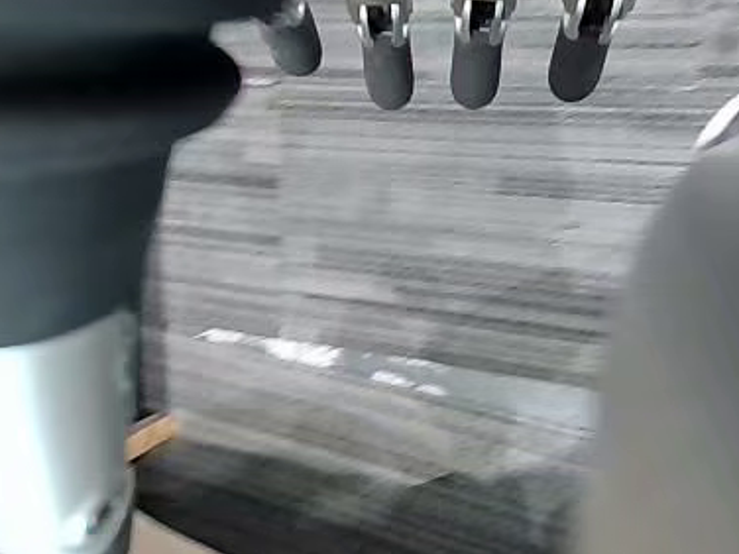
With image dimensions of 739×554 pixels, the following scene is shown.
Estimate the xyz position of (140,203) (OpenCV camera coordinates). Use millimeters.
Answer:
(-24, -8, 67)

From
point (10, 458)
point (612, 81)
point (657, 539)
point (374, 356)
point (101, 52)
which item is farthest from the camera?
point (374, 356)

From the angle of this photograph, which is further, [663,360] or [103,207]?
[663,360]

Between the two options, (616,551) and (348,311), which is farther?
(348,311)

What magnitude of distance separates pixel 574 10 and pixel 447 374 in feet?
1.812

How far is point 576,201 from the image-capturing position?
1.767 feet

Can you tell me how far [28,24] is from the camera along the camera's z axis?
1.94 inches

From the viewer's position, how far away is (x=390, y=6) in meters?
0.127

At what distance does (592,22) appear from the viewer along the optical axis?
0.122 metres

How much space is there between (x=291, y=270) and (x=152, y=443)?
0.323 meters

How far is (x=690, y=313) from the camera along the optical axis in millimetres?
166

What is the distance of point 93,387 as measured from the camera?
0.078 m

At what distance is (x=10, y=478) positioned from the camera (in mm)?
80

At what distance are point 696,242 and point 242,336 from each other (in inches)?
25.93

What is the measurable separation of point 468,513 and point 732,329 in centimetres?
57.0

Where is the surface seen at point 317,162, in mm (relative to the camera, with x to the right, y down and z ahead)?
(-58, -132, 684)

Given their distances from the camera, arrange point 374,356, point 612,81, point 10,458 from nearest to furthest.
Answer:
1. point 10,458
2. point 612,81
3. point 374,356

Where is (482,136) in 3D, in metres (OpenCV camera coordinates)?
(0.114, -0.141, 0.580)

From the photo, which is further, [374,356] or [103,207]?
[374,356]

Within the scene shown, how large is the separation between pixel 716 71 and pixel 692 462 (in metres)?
0.419

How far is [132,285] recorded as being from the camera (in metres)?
0.074

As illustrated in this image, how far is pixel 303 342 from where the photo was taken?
74.1cm

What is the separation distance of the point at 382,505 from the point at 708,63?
0.581 m
